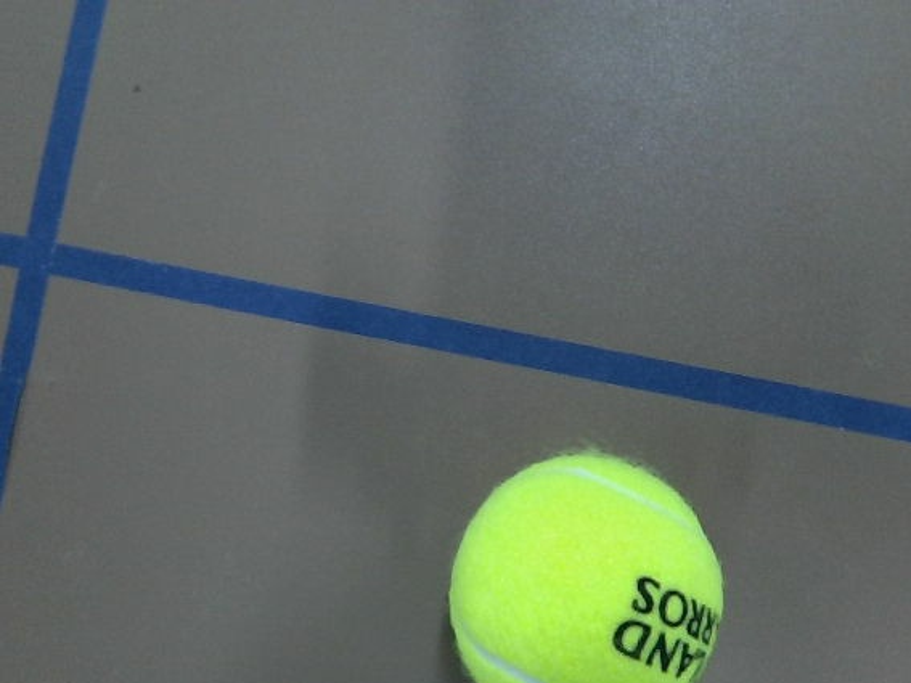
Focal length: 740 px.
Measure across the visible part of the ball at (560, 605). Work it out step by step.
Physical size ≈ 6.6 cm
Opposite edges: (456, 646), (711, 548)
Size in pixels = √((711 - 456)² + (646 - 548)²) = 273 px
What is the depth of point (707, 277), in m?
0.225
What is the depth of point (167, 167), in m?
0.232
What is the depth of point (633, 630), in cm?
16.0
